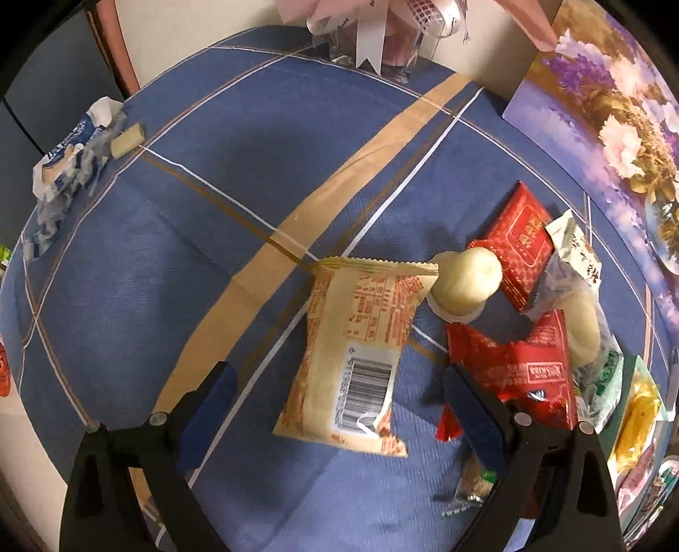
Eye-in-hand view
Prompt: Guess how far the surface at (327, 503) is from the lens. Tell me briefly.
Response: The camera is 11.3cm from the surface at (327, 503).

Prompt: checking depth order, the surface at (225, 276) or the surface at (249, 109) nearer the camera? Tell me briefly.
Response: Closer: the surface at (225, 276)

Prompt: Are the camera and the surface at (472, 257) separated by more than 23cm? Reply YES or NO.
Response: NO.

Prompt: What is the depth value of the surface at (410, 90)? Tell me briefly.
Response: I'd say 21.9cm.

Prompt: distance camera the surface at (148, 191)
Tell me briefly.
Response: The depth is 16.3cm.

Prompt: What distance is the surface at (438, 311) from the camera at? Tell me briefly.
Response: 14.8cm, roughly.

